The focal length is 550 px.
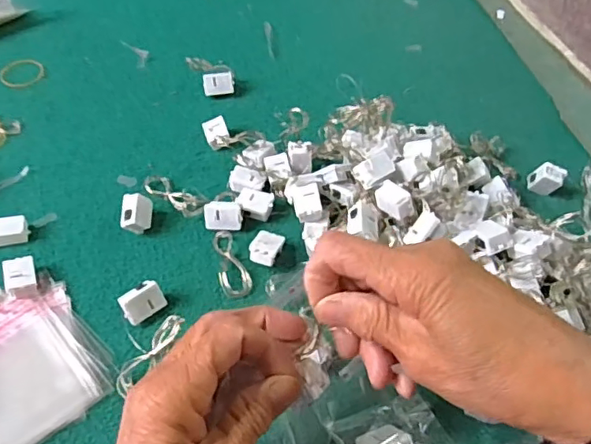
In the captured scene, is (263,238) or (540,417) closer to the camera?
(540,417)

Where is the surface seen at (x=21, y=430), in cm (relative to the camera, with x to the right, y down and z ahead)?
(-16.0, 12.1, 32.3)

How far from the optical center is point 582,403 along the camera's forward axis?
0.209 metres

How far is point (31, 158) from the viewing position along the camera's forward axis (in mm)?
471

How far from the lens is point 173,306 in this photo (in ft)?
1.249

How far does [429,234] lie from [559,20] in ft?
5.116

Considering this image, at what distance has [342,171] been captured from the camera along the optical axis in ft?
1.414

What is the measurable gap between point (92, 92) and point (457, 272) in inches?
16.56

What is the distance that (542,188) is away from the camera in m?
0.442

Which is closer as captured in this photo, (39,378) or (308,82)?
(39,378)

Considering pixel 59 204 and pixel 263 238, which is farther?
pixel 59 204

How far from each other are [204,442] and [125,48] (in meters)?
0.457

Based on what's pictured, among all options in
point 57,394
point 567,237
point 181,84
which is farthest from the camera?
point 181,84

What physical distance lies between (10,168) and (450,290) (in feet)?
1.281

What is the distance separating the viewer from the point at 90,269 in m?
0.399

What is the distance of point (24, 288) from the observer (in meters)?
0.378

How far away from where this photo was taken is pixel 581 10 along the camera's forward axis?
1672mm

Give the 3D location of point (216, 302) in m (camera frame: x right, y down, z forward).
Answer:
(-0.055, 0.055, 0.384)

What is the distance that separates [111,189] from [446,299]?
0.311 metres

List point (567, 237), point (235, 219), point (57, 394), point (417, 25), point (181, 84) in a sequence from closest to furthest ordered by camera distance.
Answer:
point (57, 394), point (567, 237), point (235, 219), point (181, 84), point (417, 25)

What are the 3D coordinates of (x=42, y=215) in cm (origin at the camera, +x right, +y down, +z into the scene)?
(-19.7, -0.5, 43.1)

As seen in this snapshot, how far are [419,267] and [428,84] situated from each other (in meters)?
0.363

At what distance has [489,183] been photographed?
0.435m
